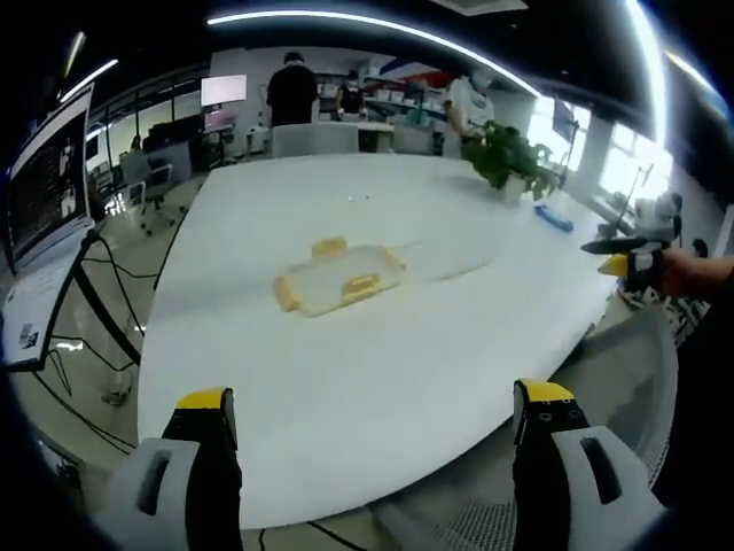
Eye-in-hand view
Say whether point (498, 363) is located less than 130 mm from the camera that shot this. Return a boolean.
false
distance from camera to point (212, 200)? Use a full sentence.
By my estimate, point (212, 200) is 578 mm from the camera.
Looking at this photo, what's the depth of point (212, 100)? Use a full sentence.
In camera coordinates, point (212, 100) has a depth of 1692 mm.
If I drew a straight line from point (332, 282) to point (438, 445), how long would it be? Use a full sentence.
The straight-line distance between point (332, 282) and point (438, 445) is 266 mm.
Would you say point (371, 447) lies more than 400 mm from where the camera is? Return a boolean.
false
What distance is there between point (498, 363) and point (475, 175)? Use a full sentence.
The distance from point (498, 363) to point (475, 175) is 1107 mm.
